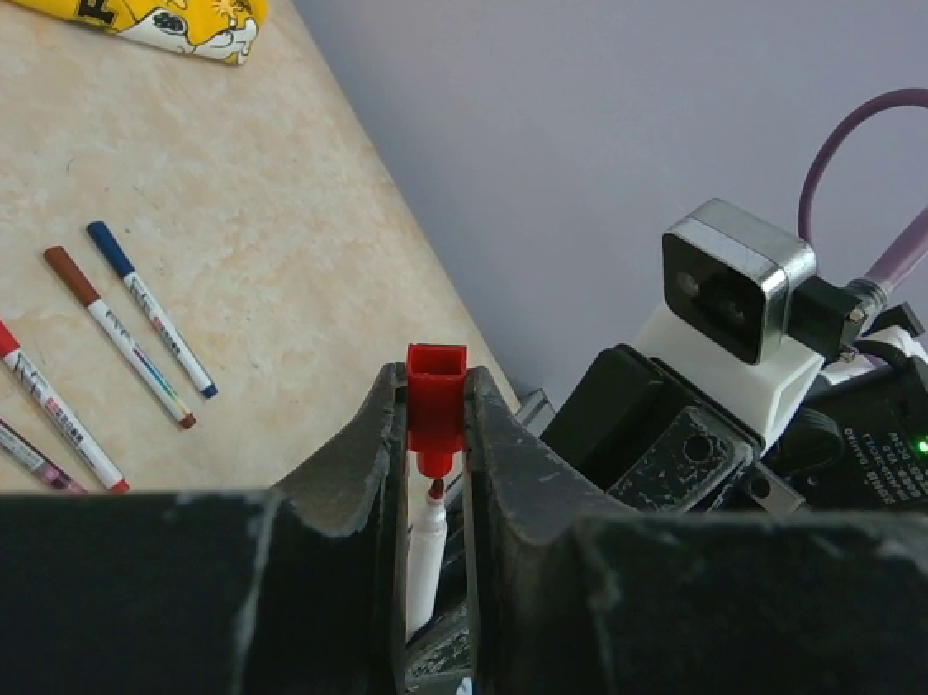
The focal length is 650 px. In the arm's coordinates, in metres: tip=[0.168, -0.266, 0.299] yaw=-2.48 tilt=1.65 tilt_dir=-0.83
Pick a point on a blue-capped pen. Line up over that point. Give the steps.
Blue-capped pen: pixel (99, 231)
Going straight down, the gripper lands at: (440, 383)
Offset right in the image ≈ -0.049 m
Offset up in the image ≈ 0.245 m
Image right, in the arm's axes = (cos(yaw), sin(yaw)) = (cos(-2.48), sin(-2.48)) = (-0.789, -0.614)
Image up, in the arm's axes = (-sin(yaw), cos(yaw)) = (0.614, -0.789)
Move = offset right * image right + offset up * image up = -0.049 * (-0.789, -0.614) + 0.245 * (0.614, -0.789) = (0.189, -0.163) m
Target = tip + move = (0.168, -0.266) + (0.189, -0.163) = (0.357, -0.429) m
Length of the move = sqrt(0.189^2 + (-0.163)^2) = 0.250 m
Lined up already (within 0.02 m)? 0.250 >= 0.02, so no
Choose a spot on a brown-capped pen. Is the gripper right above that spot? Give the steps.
Brown-capped pen: pixel (58, 258)
Going straight down, the gripper lands at: (440, 383)
Offset right in the image ≈ -0.061 m
Offset up in the image ≈ 0.207 m
Image right, in the arm's axes = (cos(yaw), sin(yaw)) = (cos(-2.48), sin(-2.48)) = (-0.789, -0.614)
Image up, in the arm's axes = (-sin(yaw), cos(yaw)) = (0.614, -0.789)
Move = offset right * image right + offset up * image up = -0.061 * (-0.789, -0.614) + 0.207 * (0.614, -0.789) = (0.175, -0.126) m
Target = tip + move = (0.168, -0.266) + (0.175, -0.126) = (0.343, -0.392) m
Length of the move = sqrt(0.175^2 + (-0.126)^2) = 0.216 m
Lined up (within 0.02 m)? 0.216 >= 0.02, so no
